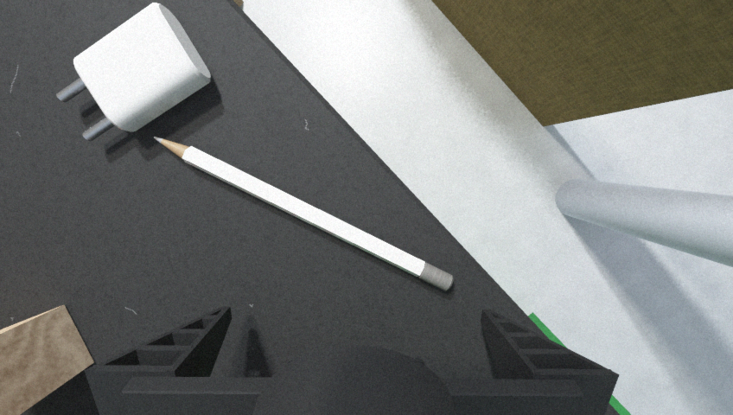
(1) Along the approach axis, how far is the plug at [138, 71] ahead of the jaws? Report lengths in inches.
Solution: 1 in in the pointing direction.
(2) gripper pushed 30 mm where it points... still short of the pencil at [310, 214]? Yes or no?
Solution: No
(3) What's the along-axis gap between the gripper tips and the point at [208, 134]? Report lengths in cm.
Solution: Roughly 3 cm ahead of the tips.
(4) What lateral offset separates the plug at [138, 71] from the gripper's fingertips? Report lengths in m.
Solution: 0.09 m to the left to line up with the plug at [138, 71].
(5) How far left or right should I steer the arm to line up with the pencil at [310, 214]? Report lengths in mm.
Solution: That's 20 mm to the left.
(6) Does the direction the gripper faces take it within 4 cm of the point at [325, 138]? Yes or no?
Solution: No
